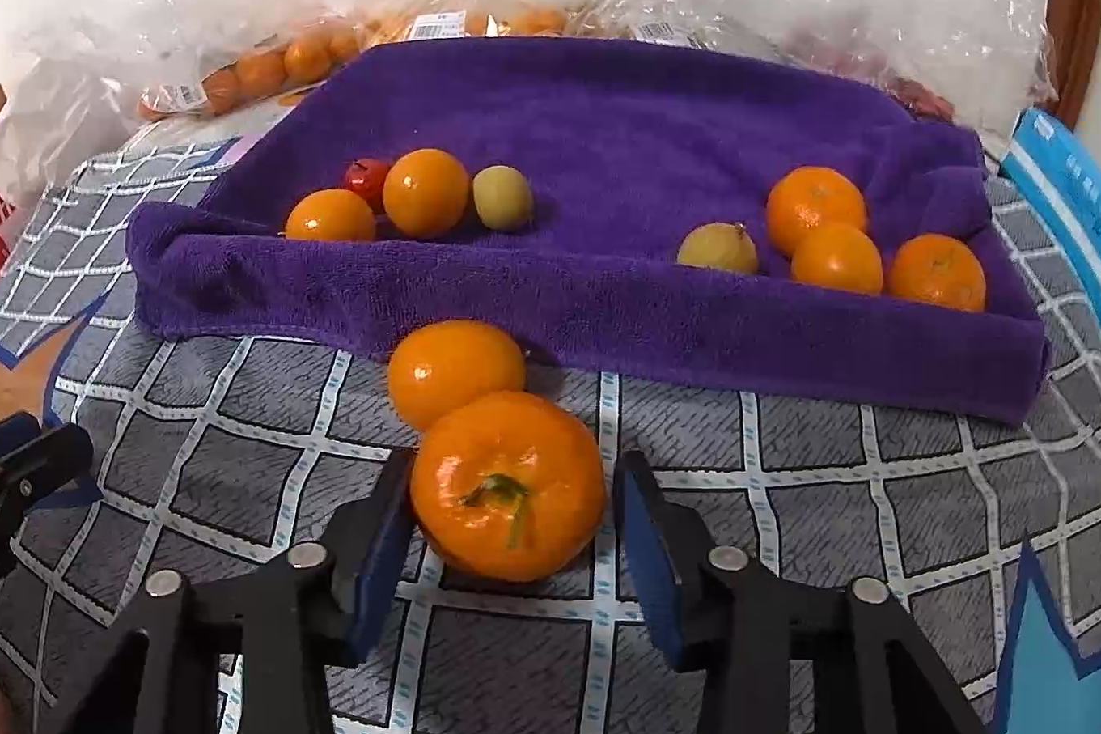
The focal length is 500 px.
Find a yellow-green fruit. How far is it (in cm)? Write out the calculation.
Location: (502, 198)
Edges: (473, 203), (531, 192)
Size in pixels = sqrt((531 - 473)^2 + (203 - 192)^2) = 59 px
Physical size ≈ 2.2 cm
Depth = focal length * physical size / size in pixels = 500 * 2.2 / 59 = 18.6 cm
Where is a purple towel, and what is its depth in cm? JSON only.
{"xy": [630, 142], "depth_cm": 23.1}
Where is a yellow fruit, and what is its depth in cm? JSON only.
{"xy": [717, 248], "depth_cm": 14.4}
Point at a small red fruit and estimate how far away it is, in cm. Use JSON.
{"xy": [367, 178], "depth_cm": 19.1}
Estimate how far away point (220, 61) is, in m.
0.28
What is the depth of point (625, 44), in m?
0.25
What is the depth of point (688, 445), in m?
0.13
